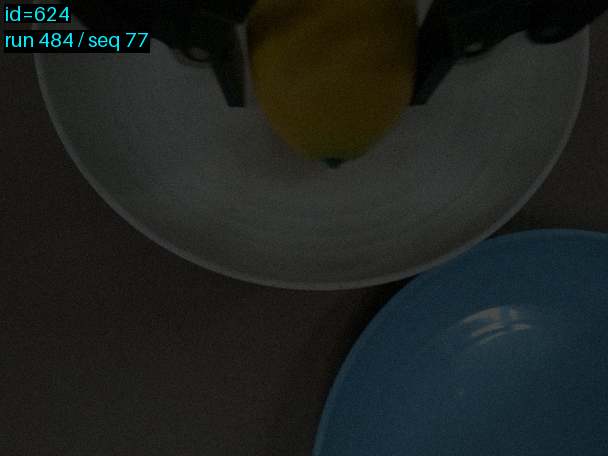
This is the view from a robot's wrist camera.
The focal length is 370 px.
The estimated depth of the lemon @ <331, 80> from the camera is 113 mm.
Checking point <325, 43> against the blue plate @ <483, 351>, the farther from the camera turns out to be the blue plate @ <483, 351>.
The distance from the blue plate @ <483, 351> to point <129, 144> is 177 mm.
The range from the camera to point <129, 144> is 151 mm.
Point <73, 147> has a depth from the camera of 138 mm.
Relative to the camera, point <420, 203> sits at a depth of 157 mm.
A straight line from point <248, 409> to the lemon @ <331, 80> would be 133 mm long.
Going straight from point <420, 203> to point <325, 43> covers 79 mm.
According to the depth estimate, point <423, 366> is 160 mm from the camera.
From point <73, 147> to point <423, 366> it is 168 mm.
